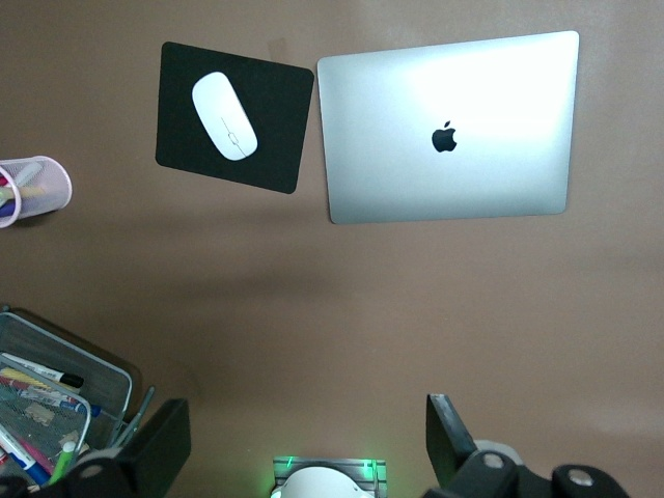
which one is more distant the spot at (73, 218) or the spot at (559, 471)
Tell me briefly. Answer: The spot at (73, 218), by depth.
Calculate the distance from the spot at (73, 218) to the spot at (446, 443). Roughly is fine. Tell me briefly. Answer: Looks like 672 mm.
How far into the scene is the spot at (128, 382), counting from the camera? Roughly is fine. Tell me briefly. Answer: 651 mm.
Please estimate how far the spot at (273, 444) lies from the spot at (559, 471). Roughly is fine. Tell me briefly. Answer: That's roughly 677 mm.
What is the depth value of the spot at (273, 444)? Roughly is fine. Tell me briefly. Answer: Somewhere near 694 mm.
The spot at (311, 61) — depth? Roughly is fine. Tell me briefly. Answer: Around 504 mm.
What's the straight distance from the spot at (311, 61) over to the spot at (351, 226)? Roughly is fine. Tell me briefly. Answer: approx 218 mm
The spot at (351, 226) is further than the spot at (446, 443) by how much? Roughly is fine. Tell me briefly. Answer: 439 mm farther.
